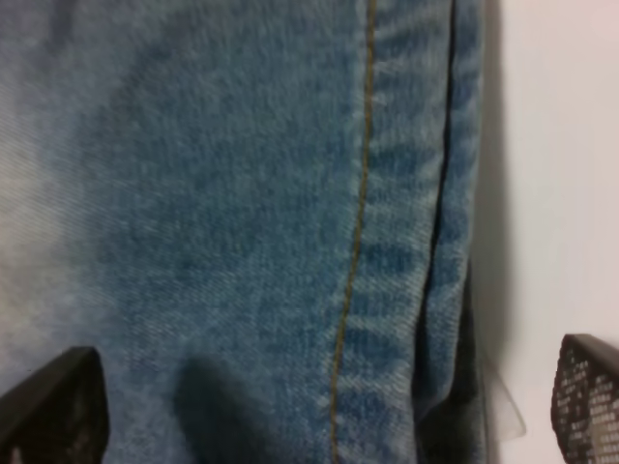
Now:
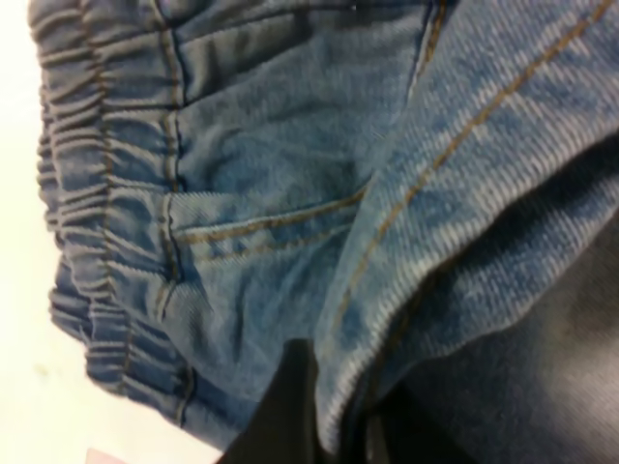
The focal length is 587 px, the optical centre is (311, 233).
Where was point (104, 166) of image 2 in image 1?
out of view
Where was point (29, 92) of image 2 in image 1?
out of view
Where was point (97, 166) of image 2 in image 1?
out of view
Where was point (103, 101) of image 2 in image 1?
out of view
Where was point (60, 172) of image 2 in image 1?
out of view
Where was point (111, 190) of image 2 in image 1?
out of view
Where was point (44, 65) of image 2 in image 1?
out of view
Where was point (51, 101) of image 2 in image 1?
out of view
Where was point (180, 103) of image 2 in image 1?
out of view
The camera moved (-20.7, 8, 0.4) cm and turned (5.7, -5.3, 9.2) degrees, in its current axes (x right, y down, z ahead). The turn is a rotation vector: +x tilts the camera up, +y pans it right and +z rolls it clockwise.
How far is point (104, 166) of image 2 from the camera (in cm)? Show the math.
In image 1: out of view, so can't triangulate
Depth ≈ 19.3 cm
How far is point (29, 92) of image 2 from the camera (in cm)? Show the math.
In image 1: out of view, so can't triangulate
Depth ≈ 24.1 cm
